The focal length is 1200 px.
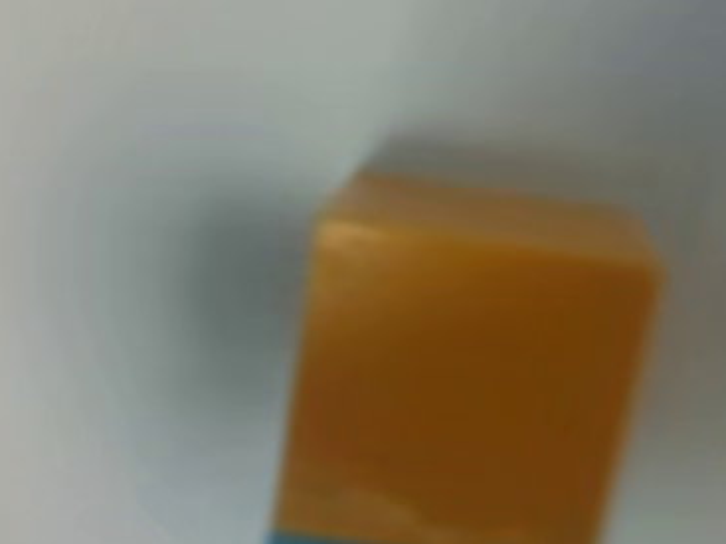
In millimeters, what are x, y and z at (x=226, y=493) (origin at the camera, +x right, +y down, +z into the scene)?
(-22, 35, 192)

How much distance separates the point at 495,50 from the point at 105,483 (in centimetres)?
9.1

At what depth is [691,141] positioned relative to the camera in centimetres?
17.1

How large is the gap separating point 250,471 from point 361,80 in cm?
6.4

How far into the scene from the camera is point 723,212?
0.173 meters

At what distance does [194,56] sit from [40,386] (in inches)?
2.28

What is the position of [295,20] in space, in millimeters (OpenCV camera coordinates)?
(-10, -36, 176)

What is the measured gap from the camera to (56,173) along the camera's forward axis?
18.2cm

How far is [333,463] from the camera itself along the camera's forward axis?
148 mm

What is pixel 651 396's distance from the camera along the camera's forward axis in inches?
7.11

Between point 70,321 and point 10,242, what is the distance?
0.015 metres

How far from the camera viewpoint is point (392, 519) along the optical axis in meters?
0.148

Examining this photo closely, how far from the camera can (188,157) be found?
180 millimetres

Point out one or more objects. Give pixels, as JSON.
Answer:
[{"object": "orange block", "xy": [469, 372]}]

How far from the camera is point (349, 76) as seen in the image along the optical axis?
6.93 inches
